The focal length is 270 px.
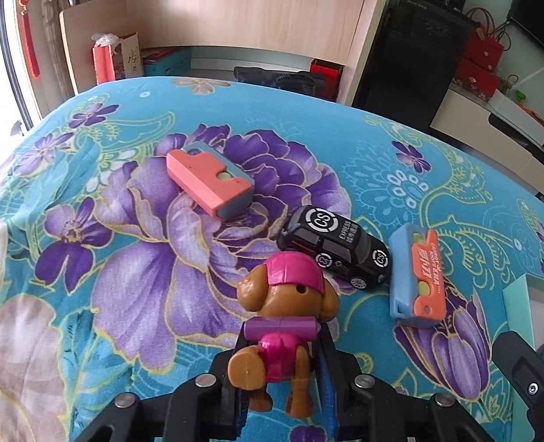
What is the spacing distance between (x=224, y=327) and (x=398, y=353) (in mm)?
103

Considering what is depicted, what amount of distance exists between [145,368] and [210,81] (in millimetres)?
329

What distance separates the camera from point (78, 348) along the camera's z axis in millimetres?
110

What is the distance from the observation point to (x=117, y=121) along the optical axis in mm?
245

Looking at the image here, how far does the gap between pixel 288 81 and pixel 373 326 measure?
2.913 ft

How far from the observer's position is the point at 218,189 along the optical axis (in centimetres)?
17.1

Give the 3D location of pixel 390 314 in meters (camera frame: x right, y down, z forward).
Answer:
(0.074, 0.056, 0.147)

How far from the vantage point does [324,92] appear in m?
1.193

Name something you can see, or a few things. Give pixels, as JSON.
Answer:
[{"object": "dog toy", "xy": [284, 314]}]

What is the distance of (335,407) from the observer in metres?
0.062

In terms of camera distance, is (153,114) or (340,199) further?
(153,114)

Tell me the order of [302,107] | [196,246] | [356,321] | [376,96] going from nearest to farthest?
[356,321] → [196,246] → [302,107] → [376,96]

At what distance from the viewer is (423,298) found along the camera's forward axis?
13.3cm

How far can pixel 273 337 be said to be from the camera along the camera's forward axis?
0.086m

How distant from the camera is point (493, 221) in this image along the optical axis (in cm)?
21.5

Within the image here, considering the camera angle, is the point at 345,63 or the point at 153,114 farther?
the point at 345,63

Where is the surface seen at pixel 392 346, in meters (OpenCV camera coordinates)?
(0.072, 0.072, 0.134)

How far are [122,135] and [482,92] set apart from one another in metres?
1.527
